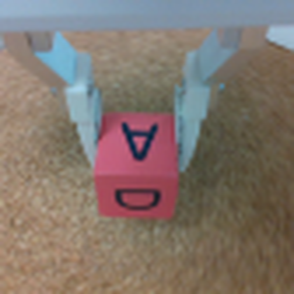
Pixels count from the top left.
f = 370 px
real length of the small reddish-pink lettered cube? Best guess, 2.0 inches.
Could a parallel gripper set to 0.6 inches close around the small reddish-pink lettered cube? no
